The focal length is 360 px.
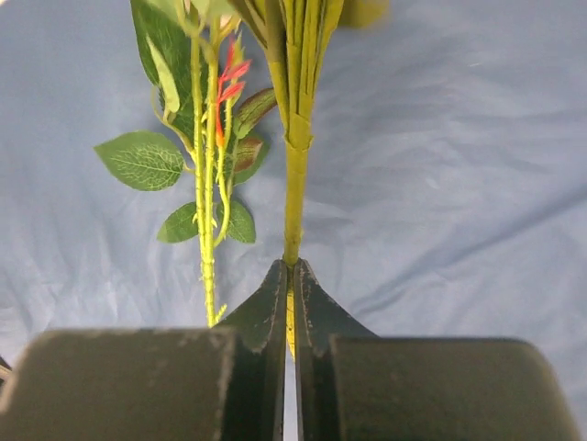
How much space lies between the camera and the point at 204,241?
0.206m

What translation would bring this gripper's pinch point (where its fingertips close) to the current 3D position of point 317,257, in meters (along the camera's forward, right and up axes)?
(0.076, 0.016, -0.003)

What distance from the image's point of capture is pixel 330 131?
20.4 cm

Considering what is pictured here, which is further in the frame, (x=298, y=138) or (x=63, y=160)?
(x=63, y=160)

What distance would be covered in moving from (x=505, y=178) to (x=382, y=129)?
7.4 cm

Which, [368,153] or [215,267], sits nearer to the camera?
[368,153]

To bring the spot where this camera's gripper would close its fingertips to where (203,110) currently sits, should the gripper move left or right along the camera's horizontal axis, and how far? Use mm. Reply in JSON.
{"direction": "left", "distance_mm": 45}

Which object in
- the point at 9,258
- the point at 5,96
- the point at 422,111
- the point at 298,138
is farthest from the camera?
the point at 9,258

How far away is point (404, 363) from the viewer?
0.032 meters

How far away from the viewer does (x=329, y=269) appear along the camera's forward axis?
8.92 inches

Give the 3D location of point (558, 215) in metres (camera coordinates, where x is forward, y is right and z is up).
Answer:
(0.200, 0.149, 0.006)

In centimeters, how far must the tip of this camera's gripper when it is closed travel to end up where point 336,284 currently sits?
8.7

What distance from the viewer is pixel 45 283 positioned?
0.256m

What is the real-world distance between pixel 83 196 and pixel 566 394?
34.0cm

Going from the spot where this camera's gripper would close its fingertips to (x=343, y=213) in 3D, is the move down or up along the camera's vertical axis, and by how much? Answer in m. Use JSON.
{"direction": "up", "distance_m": 0.025}

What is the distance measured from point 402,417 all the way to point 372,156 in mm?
187

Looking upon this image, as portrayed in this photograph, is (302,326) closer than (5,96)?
Yes

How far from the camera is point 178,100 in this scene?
0.577ft

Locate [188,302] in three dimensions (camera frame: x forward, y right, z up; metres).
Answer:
(0.246, -0.073, -0.053)

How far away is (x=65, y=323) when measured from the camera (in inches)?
10.40

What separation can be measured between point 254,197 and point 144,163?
0.065 meters

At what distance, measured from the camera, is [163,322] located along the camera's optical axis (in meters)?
0.253

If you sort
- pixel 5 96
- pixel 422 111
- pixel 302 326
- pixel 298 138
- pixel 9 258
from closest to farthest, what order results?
pixel 302 326
pixel 298 138
pixel 422 111
pixel 5 96
pixel 9 258

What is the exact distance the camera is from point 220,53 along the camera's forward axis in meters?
0.170

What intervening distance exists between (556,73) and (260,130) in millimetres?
157

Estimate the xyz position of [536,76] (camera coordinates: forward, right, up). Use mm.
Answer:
(183, 125, 77)

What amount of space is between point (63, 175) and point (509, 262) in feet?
0.933
